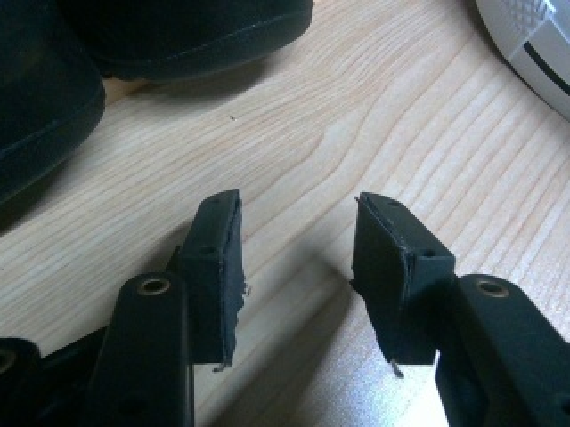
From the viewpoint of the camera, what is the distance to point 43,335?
0.299 feet

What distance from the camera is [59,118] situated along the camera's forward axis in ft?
0.276

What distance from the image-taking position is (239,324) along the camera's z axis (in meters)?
0.102

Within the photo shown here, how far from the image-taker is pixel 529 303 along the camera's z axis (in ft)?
0.220

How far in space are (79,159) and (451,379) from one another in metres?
0.114

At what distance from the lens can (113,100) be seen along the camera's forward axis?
129 mm

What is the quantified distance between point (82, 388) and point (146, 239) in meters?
0.053

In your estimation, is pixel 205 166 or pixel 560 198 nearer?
pixel 205 166

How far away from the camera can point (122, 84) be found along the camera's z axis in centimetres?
13.3

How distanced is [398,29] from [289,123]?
0.274ft

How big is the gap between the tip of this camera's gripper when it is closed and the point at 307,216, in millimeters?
11

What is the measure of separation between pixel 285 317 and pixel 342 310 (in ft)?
0.054

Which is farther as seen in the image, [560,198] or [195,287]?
[560,198]

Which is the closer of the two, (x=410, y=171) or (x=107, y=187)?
(x=107, y=187)

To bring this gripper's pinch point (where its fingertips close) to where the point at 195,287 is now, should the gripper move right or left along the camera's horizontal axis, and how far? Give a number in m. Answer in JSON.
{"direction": "left", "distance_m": 0.020}

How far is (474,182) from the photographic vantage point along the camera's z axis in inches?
5.58

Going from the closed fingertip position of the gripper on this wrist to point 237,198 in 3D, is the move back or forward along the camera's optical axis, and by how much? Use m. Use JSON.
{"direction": "back", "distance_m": 0.022}

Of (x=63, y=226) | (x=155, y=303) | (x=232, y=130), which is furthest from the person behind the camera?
(x=232, y=130)

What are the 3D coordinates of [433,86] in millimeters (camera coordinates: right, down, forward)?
(62, -53, 164)

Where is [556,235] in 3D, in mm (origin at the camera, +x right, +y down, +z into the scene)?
(92, 8, 136)

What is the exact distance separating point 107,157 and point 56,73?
0.126 ft

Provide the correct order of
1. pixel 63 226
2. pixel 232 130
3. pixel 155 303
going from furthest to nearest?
pixel 232 130
pixel 63 226
pixel 155 303

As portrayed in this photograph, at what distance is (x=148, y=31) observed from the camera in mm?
102

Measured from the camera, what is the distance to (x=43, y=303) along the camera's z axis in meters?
0.094

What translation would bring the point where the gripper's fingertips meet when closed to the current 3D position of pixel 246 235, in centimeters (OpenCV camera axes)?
(-1.5, -0.1, 0.1)

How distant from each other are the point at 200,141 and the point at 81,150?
0.037m

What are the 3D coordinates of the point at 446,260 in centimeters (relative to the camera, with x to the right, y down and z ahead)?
(2.9, 0.9, 7.1)
